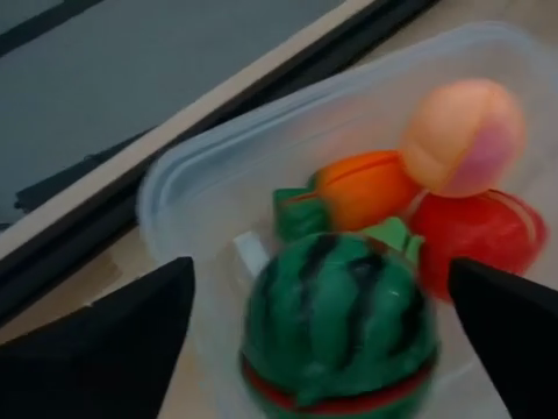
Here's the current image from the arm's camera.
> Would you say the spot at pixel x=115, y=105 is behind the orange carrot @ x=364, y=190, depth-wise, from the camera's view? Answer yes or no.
yes
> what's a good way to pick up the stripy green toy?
close the jaws gently around its sides so the round shape doesn't slip out.
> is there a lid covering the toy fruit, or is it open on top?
open on top
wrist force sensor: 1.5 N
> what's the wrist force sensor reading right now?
1.5 newtons
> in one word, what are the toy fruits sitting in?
tub
